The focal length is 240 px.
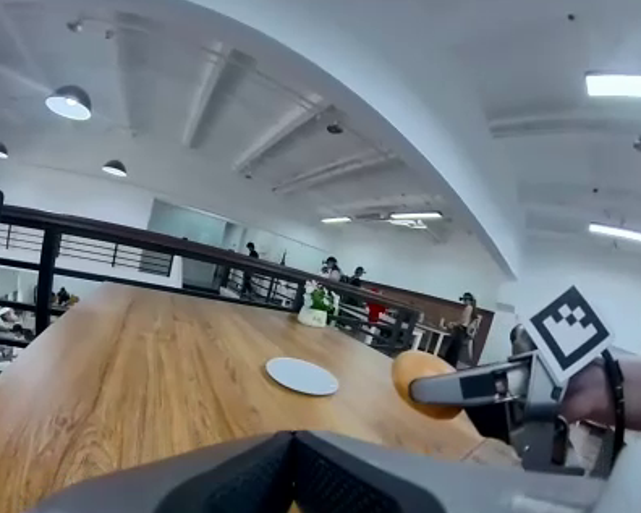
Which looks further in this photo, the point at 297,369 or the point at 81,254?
the point at 81,254

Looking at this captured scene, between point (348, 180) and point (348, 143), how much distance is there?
1056 mm

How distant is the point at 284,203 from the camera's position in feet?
19.774

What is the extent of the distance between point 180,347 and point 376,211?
5.426 meters

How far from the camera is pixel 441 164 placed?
2.076 metres

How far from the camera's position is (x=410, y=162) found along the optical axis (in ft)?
6.632

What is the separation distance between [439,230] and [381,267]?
5.082ft

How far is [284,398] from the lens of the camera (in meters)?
0.320

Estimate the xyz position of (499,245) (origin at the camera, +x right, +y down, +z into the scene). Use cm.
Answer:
(252.4, -24.3, 318.6)

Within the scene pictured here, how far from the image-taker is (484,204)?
2764mm

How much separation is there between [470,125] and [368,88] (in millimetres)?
1680

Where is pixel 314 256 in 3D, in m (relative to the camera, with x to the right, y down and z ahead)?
(-0.131, -0.004, 5.921)

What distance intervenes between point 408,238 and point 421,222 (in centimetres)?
64.3

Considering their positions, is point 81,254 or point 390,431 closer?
point 390,431

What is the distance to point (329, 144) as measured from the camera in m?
4.185

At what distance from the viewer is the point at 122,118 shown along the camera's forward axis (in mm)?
3833

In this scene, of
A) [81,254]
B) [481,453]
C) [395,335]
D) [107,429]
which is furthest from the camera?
[81,254]

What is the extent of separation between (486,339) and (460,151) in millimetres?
3639

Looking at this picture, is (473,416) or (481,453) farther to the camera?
(481,453)

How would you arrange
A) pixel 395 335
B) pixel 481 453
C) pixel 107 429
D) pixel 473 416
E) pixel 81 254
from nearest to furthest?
pixel 107 429 → pixel 473 416 → pixel 481 453 → pixel 395 335 → pixel 81 254

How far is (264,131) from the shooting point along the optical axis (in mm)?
4342

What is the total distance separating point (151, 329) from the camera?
407 mm

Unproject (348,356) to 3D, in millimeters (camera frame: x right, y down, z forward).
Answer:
(87, 285, 662)
